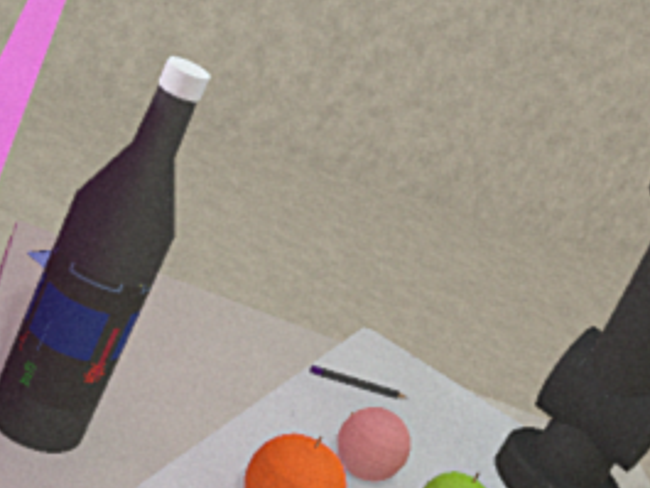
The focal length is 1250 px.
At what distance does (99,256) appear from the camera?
852 millimetres

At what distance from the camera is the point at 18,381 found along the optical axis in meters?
0.895

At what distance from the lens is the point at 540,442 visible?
3.960 feet

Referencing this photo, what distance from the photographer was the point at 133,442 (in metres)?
0.977

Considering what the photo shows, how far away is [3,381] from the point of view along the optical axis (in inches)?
35.76

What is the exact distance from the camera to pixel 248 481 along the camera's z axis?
939mm
